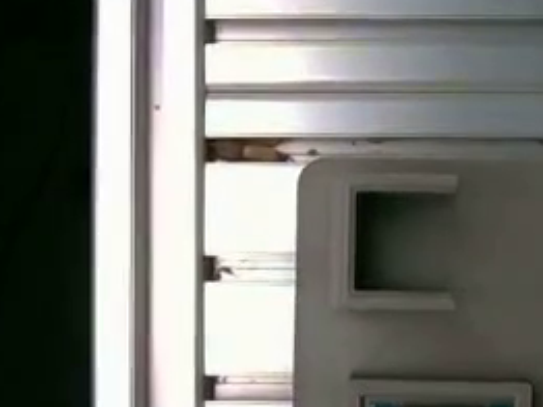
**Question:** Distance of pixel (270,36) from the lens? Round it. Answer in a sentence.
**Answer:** It's 28 cm away.

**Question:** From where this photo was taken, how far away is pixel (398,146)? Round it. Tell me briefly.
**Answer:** 28 cm from the camera.

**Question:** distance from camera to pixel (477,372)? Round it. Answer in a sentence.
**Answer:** The camera is 26 cm from pixel (477,372).

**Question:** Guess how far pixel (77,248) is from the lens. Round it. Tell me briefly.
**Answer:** Maybe 114 cm.

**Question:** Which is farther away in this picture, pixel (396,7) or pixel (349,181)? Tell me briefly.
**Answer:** pixel (396,7)

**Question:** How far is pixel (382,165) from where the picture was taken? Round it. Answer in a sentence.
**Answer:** That's 27 cm.

